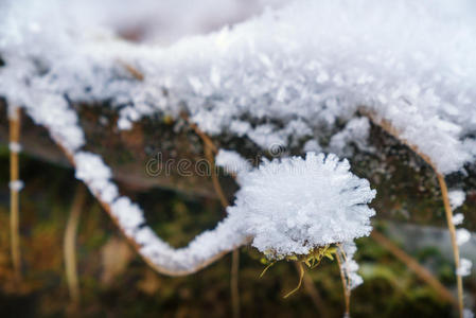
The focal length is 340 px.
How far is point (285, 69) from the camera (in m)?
0.059
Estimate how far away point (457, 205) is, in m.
0.057
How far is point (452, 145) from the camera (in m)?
0.052
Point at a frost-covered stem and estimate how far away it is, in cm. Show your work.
Pixel: (175, 253)
Endpoints: (58, 145), (209, 264)
Apparent span = √((209 - 58)² + (264 - 145)²) = 192 px
Actual span ≈ 3.7 cm
Depth = focal length · actual span / apparent span = 340 · 3.7 / 192 = 6.6 cm
